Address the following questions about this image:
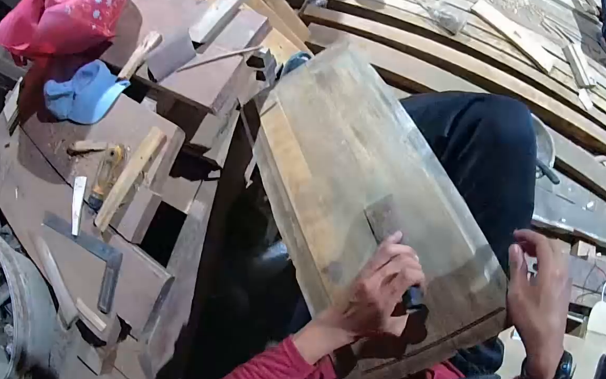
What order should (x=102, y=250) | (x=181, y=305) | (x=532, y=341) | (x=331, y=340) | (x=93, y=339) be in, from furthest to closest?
(x=181, y=305) → (x=93, y=339) → (x=102, y=250) → (x=331, y=340) → (x=532, y=341)

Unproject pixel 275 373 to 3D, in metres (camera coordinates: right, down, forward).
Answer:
(-0.044, 0.244, 0.379)

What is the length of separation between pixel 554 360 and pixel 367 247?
29.0 centimetres

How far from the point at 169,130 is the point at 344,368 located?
0.480 m

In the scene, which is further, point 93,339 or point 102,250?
point 93,339

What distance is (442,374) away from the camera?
38.3cm

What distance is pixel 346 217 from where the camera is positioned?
1.542 ft

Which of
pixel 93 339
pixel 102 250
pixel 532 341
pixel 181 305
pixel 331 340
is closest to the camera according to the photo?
pixel 532 341

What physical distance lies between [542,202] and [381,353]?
47.69 inches

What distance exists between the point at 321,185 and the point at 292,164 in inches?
2.93

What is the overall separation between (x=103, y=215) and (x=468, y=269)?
1.881 feet

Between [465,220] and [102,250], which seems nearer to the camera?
[465,220]

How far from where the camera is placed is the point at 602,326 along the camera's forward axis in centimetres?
45.7

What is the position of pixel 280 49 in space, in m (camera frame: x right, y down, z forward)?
(-0.079, -0.443, 0.952)

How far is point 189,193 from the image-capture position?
0.741m

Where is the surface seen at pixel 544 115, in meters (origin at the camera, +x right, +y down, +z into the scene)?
(1.091, -0.360, 1.141)

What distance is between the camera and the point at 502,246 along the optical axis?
0.349m

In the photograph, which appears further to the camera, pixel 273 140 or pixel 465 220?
pixel 273 140

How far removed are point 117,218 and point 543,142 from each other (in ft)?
4.718

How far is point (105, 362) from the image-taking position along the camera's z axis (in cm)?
57.2

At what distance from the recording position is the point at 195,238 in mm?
737

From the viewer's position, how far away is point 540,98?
113.6cm

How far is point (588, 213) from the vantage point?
46.02 inches
